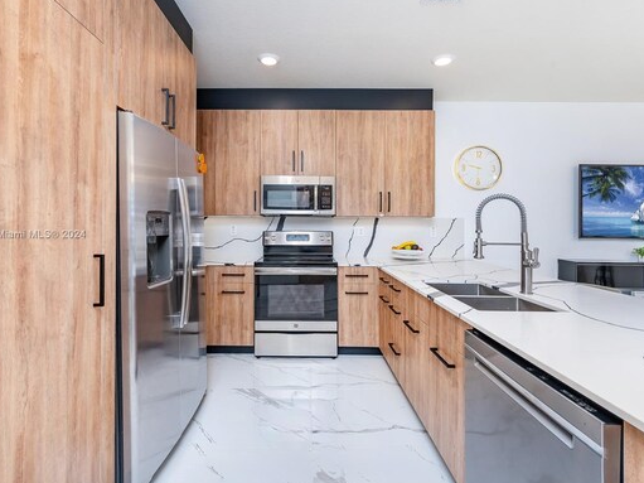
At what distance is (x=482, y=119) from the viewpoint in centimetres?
387

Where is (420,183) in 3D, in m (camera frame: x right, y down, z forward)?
(0.94, -0.55, 3.49)

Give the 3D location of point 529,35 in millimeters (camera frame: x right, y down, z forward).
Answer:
(1425, -1407, 2478)

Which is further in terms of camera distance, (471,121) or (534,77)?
(471,121)

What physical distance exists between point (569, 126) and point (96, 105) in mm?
4327

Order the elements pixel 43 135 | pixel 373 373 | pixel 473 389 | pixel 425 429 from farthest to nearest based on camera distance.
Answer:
pixel 373 373 → pixel 425 429 → pixel 473 389 → pixel 43 135

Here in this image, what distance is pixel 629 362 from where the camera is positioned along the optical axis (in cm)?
85

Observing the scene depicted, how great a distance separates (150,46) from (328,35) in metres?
1.23

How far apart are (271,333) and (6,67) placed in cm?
272

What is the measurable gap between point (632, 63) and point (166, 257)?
373 cm

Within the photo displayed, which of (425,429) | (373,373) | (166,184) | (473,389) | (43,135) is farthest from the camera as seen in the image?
(373,373)

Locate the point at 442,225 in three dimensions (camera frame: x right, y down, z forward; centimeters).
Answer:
(127, -17, 385)

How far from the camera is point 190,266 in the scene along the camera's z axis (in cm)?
200

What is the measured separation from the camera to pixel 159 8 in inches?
72.6

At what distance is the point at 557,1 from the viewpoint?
6.84ft

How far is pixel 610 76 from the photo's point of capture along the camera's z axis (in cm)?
314

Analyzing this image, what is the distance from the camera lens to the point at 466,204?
3.88 m

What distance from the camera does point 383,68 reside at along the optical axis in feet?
9.90

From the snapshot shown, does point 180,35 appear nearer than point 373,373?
Yes

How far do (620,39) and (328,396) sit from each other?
3.21 metres

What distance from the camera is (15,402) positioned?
0.99m

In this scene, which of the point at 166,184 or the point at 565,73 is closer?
the point at 166,184

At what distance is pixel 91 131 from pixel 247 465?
1664mm
